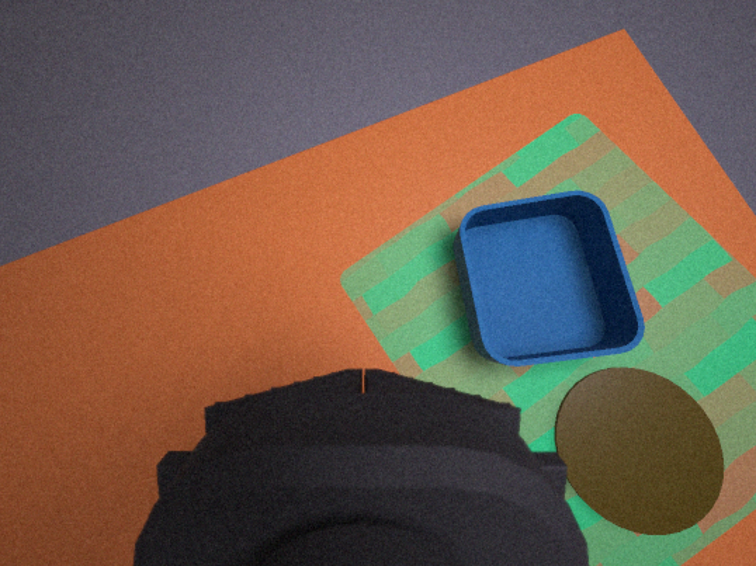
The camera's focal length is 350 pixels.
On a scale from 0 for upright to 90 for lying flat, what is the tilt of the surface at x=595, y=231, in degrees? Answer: 0
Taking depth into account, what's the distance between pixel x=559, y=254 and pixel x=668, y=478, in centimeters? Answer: 16
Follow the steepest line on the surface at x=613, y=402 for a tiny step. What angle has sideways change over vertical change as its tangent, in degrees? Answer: 90
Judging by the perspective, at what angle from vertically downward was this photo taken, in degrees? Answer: 11
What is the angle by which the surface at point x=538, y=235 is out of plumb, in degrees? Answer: 90
